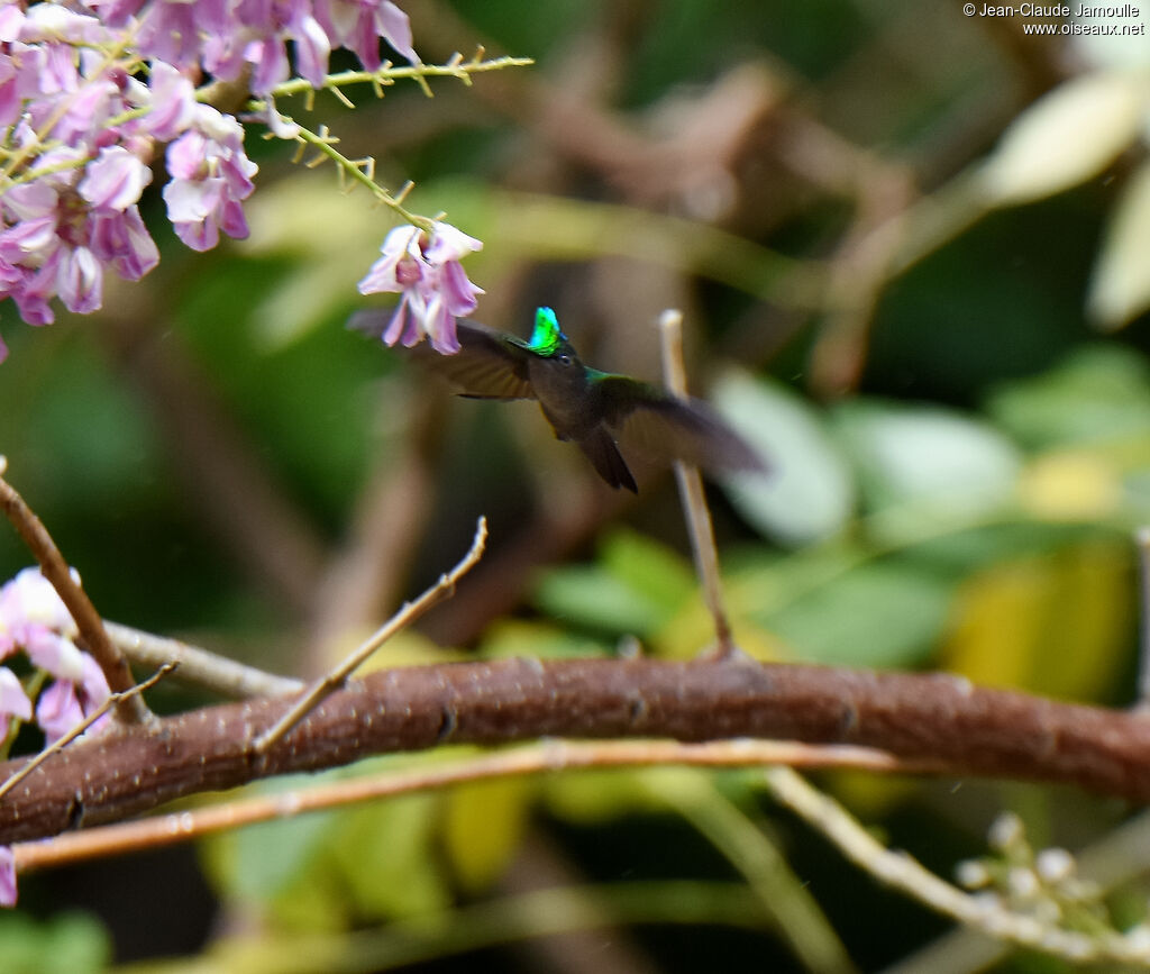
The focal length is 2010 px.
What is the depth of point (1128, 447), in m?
0.864
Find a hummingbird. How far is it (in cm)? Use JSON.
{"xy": [578, 397], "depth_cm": 49.9}
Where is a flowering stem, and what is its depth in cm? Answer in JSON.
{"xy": [399, 74], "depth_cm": 44.0}
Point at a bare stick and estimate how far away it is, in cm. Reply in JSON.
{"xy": [428, 781], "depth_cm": 63.3}
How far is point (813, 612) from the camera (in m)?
0.880
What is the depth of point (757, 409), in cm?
94.3
